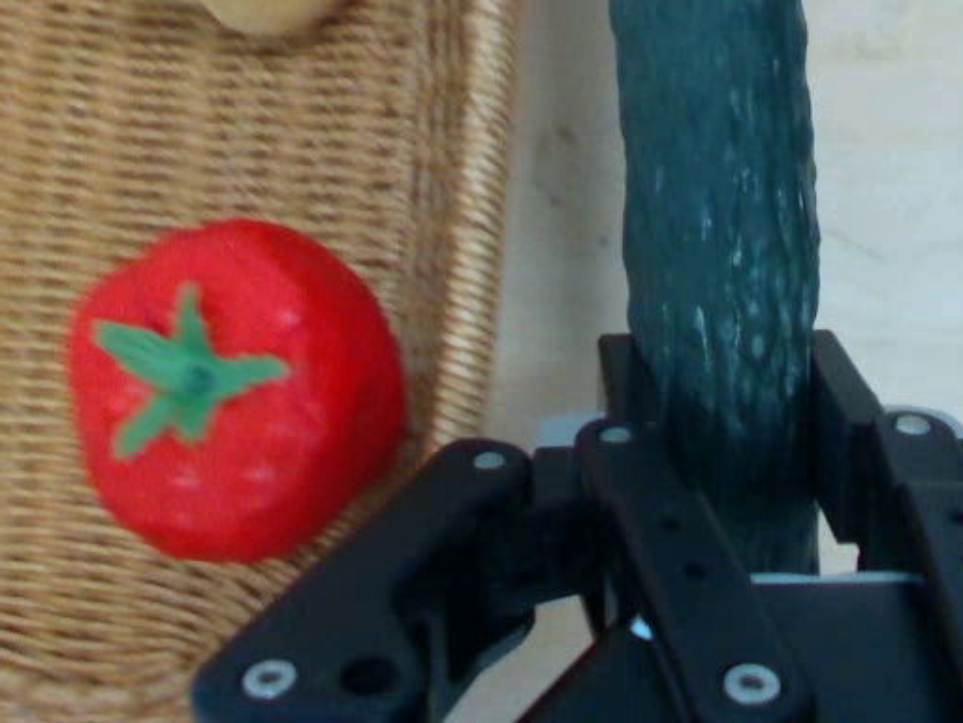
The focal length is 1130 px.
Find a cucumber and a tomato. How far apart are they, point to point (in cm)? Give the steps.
Cucumber: pixel (717, 160), depth ≈ 17.6 cm
Tomato: pixel (237, 385), depth ≈ 25.3 cm
Gap in the image plane ≈ 10.3 cm
Depth gap = 25.3 − 17.6 = 7.7 cm
Straight-line distance = √(gap in the image plane² + depth gap²) = √(10.3² + 7.7²) = 12.9 cm
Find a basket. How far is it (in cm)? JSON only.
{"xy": [85, 102], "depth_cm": 34.3}
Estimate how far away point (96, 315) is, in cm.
26.0
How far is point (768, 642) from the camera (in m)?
0.10
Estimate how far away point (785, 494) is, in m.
0.18
